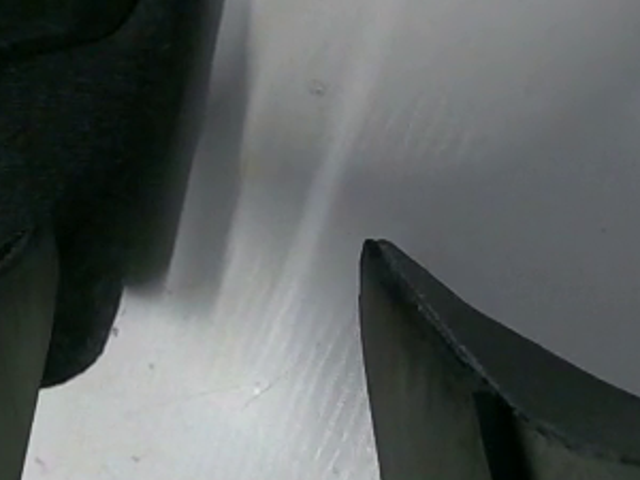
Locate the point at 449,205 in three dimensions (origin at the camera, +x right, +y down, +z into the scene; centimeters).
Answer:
(2.3, -0.6, 15.1)

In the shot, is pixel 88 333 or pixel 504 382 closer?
pixel 504 382

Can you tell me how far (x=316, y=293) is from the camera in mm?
169

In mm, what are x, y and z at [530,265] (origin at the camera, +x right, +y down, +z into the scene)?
(35, 4, 145)

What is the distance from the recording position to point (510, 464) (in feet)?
0.234

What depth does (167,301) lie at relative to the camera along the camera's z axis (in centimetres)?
19.2

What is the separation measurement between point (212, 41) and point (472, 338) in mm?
100

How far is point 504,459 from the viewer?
0.240ft

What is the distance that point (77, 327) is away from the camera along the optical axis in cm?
17.1

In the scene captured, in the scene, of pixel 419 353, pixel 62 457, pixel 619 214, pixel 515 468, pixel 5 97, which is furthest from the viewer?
pixel 62 457

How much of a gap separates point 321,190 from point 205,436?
0.213 feet

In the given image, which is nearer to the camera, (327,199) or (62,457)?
(327,199)

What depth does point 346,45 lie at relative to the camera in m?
0.157

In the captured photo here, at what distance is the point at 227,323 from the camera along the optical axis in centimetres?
18.3

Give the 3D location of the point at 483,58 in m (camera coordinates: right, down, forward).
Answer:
(0.028, -0.031, 0.143)

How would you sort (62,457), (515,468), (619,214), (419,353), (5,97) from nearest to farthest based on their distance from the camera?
(515,468) → (419,353) → (619,214) → (5,97) → (62,457)

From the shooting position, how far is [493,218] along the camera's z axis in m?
0.147

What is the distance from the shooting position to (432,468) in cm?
10.0

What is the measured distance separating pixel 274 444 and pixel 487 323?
8.6cm

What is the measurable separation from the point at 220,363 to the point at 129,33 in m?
0.074

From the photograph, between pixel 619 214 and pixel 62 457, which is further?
pixel 62 457

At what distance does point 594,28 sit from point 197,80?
0.272ft

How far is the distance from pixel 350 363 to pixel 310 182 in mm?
36
